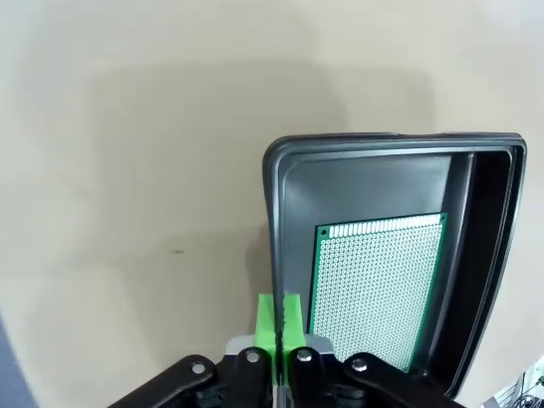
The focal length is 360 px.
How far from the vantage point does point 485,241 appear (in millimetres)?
159

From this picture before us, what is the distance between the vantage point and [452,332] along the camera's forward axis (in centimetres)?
18.4

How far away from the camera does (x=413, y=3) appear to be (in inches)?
8.49

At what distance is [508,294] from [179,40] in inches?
15.00

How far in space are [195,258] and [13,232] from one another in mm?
104

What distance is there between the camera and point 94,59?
0.157 m

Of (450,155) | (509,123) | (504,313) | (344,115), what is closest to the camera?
(450,155)

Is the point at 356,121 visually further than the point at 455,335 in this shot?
Yes

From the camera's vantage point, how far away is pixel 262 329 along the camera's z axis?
0.401 feet

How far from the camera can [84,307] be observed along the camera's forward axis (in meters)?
0.176

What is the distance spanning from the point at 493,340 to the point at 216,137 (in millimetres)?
359

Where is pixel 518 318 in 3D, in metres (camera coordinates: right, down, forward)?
(0.292, 0.136, 0.339)

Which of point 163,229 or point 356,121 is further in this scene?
point 356,121

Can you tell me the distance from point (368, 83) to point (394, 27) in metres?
0.048

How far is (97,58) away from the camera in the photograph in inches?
6.18

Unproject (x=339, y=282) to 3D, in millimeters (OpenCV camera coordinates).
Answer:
(31, 36, 161)

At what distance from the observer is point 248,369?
100 millimetres

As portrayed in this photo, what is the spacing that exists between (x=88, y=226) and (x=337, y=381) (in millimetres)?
143

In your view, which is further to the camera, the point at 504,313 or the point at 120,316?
the point at 504,313

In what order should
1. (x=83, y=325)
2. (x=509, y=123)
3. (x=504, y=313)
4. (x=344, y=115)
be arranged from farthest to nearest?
1. (x=504, y=313)
2. (x=509, y=123)
3. (x=344, y=115)
4. (x=83, y=325)

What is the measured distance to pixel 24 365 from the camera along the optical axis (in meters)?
0.166

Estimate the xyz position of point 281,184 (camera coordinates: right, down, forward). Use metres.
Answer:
(0.003, -0.006, 0.111)

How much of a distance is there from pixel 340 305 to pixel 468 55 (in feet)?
0.734
